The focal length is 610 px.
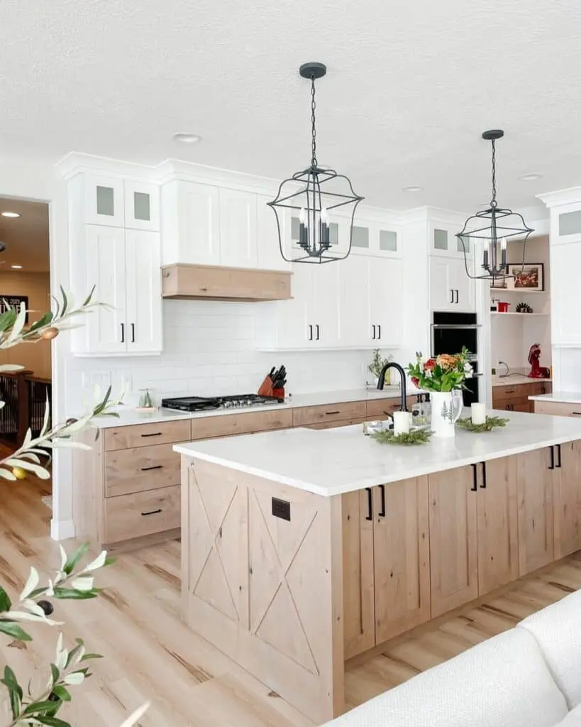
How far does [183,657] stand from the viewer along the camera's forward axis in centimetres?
269

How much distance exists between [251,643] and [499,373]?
5773 mm

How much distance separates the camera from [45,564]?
3881 mm

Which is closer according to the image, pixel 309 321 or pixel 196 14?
pixel 196 14

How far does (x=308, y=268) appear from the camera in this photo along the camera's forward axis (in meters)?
5.35

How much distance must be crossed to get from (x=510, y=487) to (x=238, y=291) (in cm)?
246

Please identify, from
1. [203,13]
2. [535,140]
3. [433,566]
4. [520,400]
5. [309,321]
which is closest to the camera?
[203,13]

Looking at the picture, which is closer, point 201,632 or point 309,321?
point 201,632

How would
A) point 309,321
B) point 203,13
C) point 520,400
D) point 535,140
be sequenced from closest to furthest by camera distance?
point 203,13
point 535,140
point 309,321
point 520,400

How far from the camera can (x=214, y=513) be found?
2.75m

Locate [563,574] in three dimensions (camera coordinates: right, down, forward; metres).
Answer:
(1.60, 1.24, 3.57)

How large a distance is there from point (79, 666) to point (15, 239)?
5.84m

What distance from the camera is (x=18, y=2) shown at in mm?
2264

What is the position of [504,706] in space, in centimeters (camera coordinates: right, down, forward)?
(40, 65, 116)

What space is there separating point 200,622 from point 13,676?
7.68ft

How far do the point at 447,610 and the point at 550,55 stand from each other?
2.59 m

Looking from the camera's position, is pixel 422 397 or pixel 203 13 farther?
pixel 422 397

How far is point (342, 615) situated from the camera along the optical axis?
7.57ft

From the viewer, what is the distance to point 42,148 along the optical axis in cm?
395

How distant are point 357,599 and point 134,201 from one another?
3.20 meters

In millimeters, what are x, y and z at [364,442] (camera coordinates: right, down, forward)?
(366, 392, 3029)

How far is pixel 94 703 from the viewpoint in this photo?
2.37 metres

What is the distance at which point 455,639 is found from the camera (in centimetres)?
283
